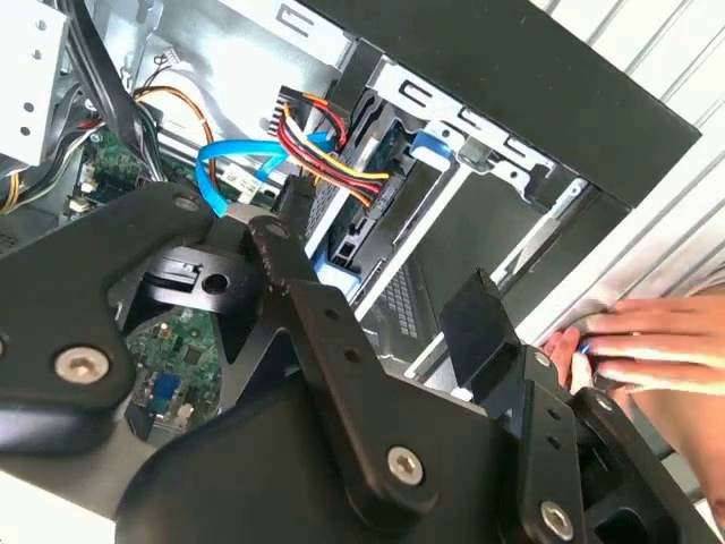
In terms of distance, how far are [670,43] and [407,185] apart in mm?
261

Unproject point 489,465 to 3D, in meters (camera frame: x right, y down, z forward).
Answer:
(0.023, 0.034, 0.078)

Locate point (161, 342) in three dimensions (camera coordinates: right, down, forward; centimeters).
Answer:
(-18.8, 6.9, 42.4)

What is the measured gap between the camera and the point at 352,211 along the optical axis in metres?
0.212

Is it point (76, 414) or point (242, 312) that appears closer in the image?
point (76, 414)

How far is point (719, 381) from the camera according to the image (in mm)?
370

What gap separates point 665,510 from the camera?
0.082 m

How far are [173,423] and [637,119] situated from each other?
449 millimetres

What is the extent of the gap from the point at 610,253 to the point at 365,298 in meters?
0.295

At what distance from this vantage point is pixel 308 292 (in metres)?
0.088

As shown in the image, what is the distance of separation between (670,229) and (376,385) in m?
0.431

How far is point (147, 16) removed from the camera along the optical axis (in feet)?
0.770

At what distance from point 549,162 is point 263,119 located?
8.61 inches

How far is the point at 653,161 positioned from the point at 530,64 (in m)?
0.066

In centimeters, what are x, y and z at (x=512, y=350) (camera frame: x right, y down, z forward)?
(4.1, 2.2, 12.1)

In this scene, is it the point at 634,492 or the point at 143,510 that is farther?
the point at 634,492

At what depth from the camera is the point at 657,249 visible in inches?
16.26

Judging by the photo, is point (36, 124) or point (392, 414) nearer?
point (392, 414)

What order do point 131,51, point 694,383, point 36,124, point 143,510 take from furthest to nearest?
point 694,383 > point 131,51 > point 36,124 > point 143,510

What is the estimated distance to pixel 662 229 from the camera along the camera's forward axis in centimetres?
40.0

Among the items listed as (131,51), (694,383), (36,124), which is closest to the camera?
(36,124)

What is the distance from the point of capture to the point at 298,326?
0.081m

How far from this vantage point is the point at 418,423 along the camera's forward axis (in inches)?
2.80
